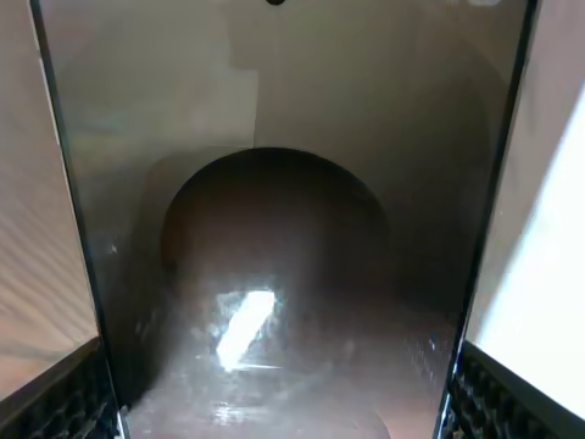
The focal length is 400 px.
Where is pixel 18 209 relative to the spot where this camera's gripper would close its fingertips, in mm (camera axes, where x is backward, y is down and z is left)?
(-113, -39, 144)

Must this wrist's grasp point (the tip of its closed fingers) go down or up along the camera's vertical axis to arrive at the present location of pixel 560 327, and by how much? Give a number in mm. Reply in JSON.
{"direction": "down", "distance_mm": 145}

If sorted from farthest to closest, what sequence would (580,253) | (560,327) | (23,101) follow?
(560,327), (580,253), (23,101)

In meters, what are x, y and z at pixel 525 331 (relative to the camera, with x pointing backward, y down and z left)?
(-0.752, 0.213, -0.447)

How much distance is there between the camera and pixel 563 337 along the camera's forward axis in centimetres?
65.7

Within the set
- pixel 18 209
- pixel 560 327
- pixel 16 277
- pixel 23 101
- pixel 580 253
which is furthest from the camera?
pixel 560 327

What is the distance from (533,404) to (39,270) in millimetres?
263

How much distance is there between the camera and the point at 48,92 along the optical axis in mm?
178

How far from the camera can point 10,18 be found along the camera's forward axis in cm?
15.5

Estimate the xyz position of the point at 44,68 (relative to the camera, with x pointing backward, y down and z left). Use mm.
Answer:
(-172, -66, 109)

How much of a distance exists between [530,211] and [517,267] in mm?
149

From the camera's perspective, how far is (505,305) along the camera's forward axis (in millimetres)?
775

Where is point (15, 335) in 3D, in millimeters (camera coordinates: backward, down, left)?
(-266, 79, 189)

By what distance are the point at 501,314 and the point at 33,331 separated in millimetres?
818

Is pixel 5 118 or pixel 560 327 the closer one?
pixel 5 118

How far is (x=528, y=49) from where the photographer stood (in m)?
0.320

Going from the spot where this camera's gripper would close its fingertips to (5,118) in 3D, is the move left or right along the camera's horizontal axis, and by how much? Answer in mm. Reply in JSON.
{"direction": "left", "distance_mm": 129}

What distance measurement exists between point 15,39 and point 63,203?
0.289ft

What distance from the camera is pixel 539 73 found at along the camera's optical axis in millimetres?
351

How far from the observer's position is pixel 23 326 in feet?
0.866

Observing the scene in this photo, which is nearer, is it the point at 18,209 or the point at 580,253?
the point at 18,209

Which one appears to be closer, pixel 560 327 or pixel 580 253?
pixel 580 253

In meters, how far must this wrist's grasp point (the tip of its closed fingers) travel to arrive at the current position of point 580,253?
0.586

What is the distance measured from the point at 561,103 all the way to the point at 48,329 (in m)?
0.508

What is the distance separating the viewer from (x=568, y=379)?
2.316ft

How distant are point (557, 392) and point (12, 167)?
93.4 cm

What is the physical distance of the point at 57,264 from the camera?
244 millimetres
